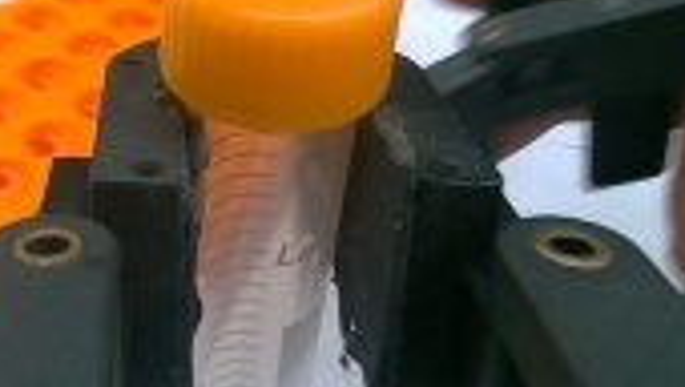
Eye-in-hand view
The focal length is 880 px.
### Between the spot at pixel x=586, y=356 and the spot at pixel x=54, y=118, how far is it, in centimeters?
20.0 centimeters

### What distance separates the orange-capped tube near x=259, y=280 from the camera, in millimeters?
92 millimeters

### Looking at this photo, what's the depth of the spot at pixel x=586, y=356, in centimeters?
6.8 centimeters

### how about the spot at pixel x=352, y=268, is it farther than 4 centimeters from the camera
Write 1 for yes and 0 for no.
1

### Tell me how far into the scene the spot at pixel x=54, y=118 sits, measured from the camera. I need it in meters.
0.239 meters

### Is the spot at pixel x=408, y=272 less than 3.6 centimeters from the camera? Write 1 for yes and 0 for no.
0

